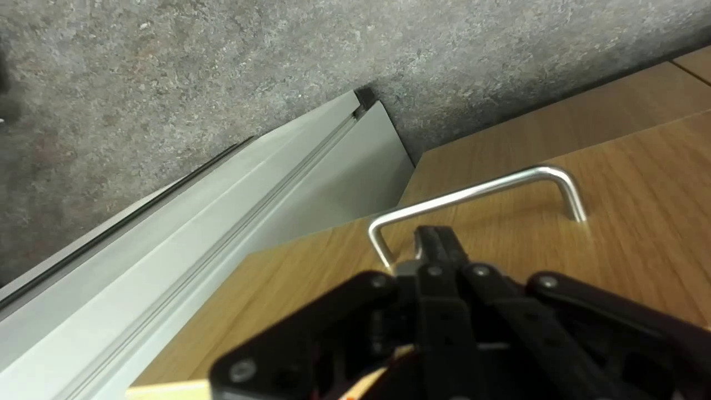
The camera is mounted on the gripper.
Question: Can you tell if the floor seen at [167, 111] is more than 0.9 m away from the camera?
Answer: yep

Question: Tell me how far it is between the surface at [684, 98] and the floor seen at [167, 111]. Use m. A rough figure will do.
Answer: 1.24

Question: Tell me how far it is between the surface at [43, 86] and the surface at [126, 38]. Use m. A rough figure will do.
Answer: 0.45

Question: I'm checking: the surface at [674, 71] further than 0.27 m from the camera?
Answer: yep

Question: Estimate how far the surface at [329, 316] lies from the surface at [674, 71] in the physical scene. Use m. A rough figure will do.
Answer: 0.77

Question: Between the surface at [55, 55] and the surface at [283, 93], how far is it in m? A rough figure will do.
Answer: 0.80

